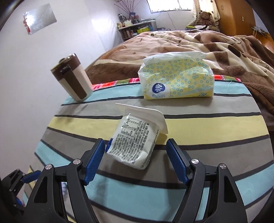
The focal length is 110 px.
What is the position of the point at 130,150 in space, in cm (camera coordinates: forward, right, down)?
(10.4, -0.4, 3.7)

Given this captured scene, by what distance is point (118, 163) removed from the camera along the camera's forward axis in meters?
0.14

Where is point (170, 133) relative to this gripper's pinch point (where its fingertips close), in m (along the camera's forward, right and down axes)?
(0.015, 0.050, -0.008)

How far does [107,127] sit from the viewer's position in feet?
0.62

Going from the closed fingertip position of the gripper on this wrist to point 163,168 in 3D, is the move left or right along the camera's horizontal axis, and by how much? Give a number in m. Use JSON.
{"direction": "right", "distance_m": 0.035}

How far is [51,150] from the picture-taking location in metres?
0.19

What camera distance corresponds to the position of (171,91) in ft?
0.57

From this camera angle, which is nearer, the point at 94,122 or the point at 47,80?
the point at 94,122

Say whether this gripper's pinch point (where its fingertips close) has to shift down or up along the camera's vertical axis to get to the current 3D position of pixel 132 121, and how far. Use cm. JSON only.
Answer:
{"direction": "up", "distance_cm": 2.8}

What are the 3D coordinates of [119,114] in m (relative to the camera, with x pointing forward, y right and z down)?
(0.201, -0.029, 0.001)

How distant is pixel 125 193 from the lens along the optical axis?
105mm

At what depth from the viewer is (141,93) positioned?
0.22m

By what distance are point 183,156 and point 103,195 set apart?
0.12 m

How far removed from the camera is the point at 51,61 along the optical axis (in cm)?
75.2

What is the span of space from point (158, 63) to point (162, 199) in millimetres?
214

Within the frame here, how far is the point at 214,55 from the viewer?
12.39 inches

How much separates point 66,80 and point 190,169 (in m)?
0.27

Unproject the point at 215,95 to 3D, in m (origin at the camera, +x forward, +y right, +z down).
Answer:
(0.160, 0.157, -0.037)

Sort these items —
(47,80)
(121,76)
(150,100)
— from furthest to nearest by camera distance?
(47,80), (121,76), (150,100)

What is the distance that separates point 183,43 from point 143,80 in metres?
0.63

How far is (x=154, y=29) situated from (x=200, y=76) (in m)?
2.17

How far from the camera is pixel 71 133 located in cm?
21.0

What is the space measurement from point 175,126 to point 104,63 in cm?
46.8

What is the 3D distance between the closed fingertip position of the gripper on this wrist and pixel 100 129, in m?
0.09

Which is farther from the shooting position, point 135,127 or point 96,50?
point 96,50

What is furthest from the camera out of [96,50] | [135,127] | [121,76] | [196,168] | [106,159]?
[96,50]
